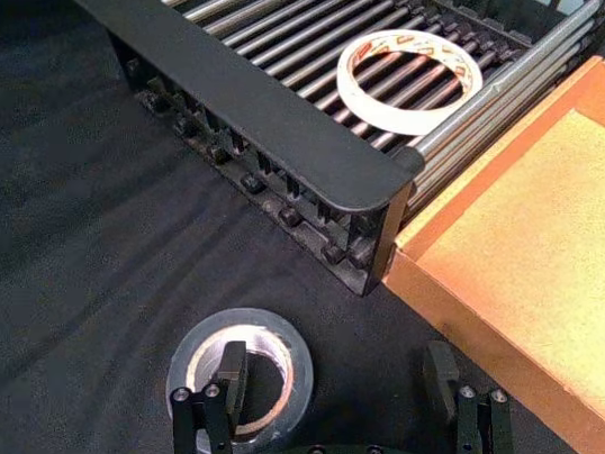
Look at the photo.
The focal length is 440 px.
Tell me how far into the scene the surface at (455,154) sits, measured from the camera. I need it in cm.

20.4 centimetres.

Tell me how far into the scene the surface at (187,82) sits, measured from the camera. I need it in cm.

18.5 centimetres.

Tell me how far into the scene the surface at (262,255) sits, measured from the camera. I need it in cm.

23.6 centimetres.

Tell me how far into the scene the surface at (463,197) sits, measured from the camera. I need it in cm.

22.5 centimetres.

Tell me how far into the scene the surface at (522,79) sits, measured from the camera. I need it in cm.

21.1 centimetres.

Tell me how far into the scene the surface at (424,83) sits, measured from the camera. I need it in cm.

29.6 centimetres.

